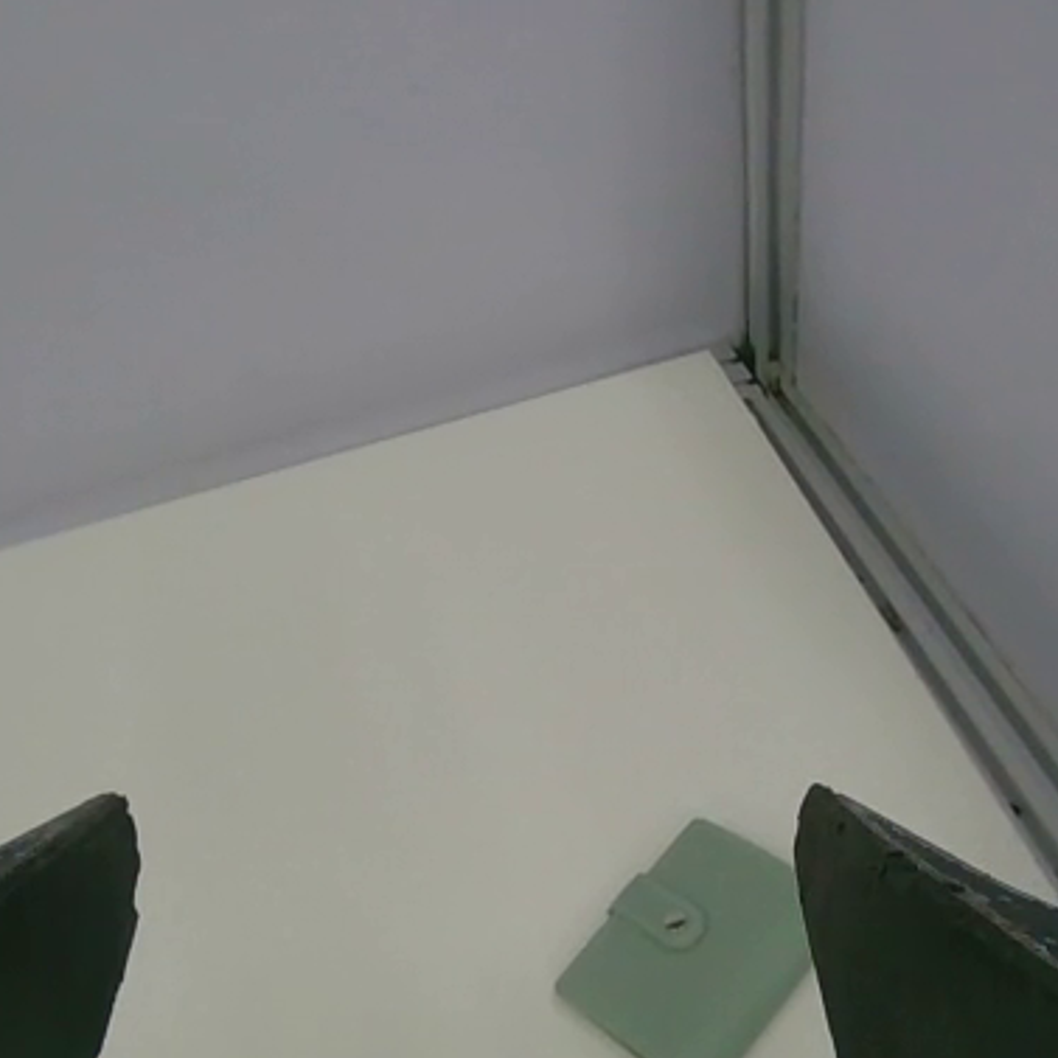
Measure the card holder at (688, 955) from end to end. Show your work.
True size ≈ 10.8 cm
Edges: (624, 1049), (774, 857)
Apparent size = √((774 - 624)² + (1049 - 857)²) = 244 px
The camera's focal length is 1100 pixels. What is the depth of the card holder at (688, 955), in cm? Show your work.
Distance from the camera = focal length · true size / apparent size = 1100 · 10.8 / 244 = 48.7 cm
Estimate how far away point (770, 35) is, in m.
0.647
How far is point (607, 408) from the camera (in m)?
0.745
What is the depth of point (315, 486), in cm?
74.6
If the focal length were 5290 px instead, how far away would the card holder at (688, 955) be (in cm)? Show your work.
Distance from the camera = focal length · true size / apparent size = 5290 · 10.8 / 244 = 234.1 cm
